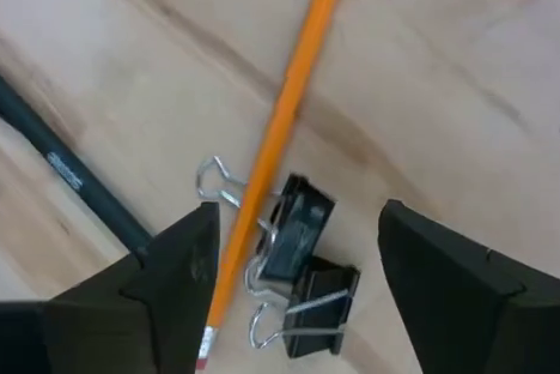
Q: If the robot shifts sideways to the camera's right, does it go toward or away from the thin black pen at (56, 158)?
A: Away from
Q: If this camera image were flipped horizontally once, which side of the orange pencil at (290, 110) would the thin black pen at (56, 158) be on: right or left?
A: Right
